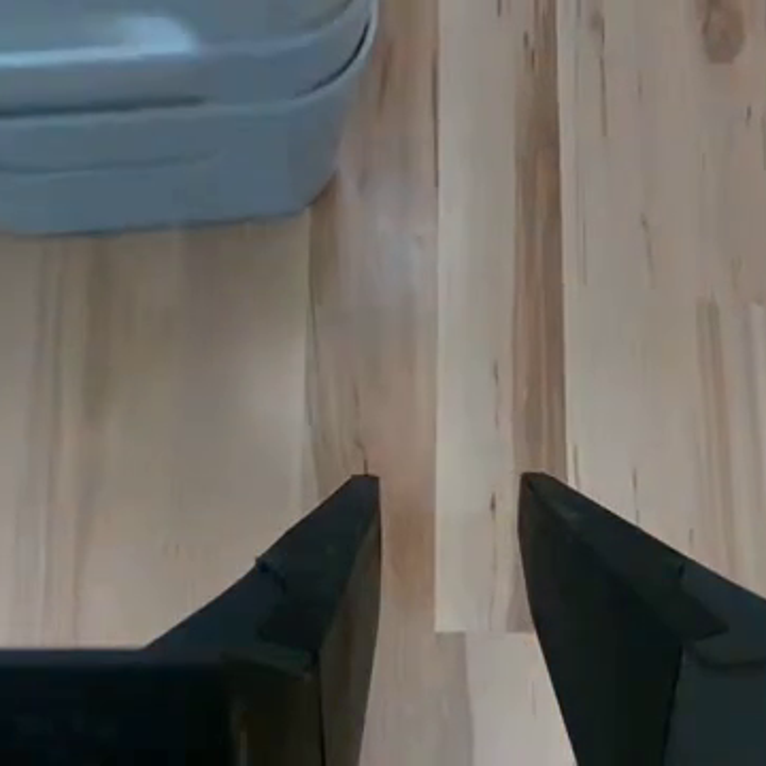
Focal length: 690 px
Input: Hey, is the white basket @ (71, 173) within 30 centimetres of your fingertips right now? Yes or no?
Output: Yes
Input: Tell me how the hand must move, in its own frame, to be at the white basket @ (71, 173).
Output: Left by 9.8 centimetres, then up by 4.7 centimetres, then forward by 9.7 centimetres
